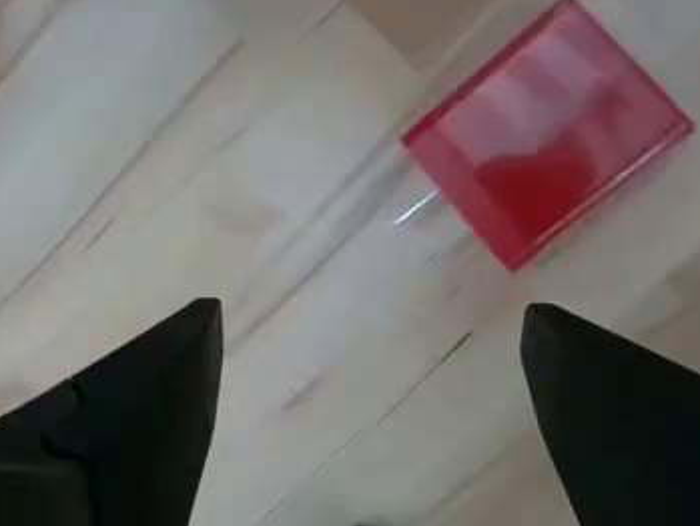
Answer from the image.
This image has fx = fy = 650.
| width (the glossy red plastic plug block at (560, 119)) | 57 mm |
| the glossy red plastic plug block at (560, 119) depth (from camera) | 165 mm |
